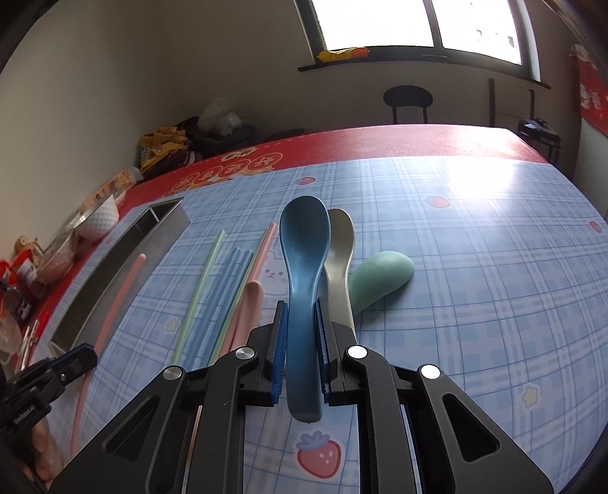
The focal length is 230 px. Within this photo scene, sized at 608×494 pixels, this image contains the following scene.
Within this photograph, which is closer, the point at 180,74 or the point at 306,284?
the point at 306,284

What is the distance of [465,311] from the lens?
128 mm

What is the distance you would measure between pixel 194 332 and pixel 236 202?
20.8 centimetres

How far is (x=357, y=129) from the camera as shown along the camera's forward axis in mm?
464

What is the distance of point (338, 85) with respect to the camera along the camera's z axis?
3.082 ft

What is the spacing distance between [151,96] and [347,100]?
105.8 centimetres

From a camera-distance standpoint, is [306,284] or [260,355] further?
[306,284]

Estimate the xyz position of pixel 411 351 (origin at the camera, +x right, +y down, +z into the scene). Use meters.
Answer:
(0.069, 0.061, 0.123)

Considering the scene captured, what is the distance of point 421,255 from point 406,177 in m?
0.140

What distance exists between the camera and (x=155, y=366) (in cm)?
15.6

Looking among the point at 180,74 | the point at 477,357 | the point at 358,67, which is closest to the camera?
the point at 477,357

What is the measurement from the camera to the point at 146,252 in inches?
9.60

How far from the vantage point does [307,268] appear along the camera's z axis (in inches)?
5.57

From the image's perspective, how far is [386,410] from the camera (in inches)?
1.97

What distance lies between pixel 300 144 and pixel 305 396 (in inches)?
18.68

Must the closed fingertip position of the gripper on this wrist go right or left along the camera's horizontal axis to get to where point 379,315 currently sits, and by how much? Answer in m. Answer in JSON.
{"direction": "right", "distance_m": 0.053}

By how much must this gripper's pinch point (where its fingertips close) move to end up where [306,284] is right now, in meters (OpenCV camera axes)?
(0.003, -0.019, 0.003)

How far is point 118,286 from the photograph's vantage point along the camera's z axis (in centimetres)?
20.4

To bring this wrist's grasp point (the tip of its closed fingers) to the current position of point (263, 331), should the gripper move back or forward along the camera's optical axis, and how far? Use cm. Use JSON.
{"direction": "back", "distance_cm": 3.5}

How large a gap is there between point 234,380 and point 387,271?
0.126 m

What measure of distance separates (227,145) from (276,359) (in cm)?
110.7

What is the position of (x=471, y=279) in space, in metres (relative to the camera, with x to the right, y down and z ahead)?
(0.131, 0.020, 0.144)

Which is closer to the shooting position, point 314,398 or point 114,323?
point 314,398

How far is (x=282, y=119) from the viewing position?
1.110m

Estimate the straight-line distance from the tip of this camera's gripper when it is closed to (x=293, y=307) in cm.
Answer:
1.4

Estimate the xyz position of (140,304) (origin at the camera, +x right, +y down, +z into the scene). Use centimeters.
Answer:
(-18.2, 5.9, 21.8)

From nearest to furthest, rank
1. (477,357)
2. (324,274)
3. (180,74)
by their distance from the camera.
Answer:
(477,357) < (324,274) < (180,74)
